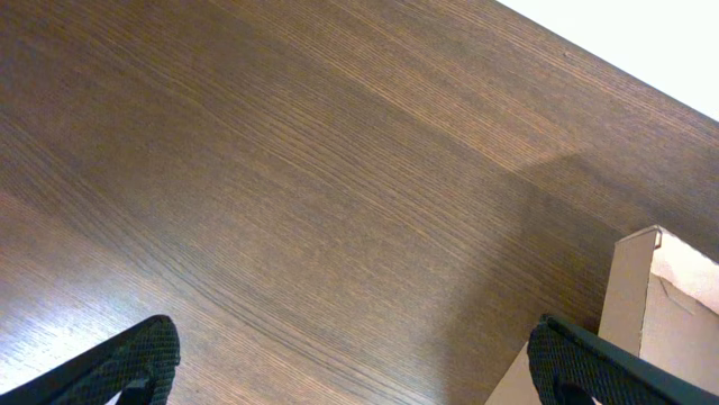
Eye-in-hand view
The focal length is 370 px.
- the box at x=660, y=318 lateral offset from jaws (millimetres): right: 255
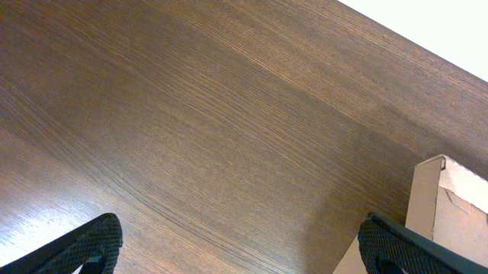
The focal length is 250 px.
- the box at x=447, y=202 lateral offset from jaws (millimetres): right: 265
